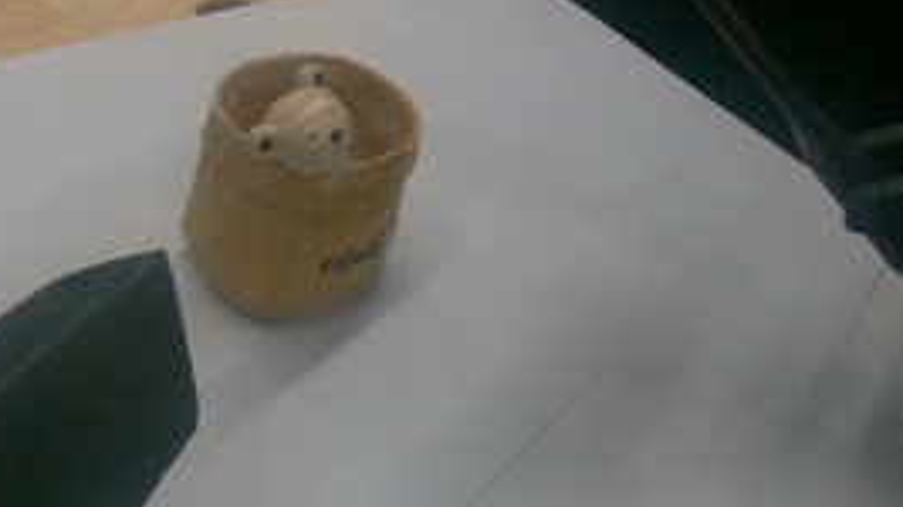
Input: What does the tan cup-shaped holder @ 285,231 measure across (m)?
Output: 0.073 m, roughly.
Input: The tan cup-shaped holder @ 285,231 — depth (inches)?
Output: It's 10.3 in away.
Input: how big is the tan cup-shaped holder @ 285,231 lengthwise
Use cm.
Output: I make the tan cup-shaped holder @ 285,231 about 10.7 cm.
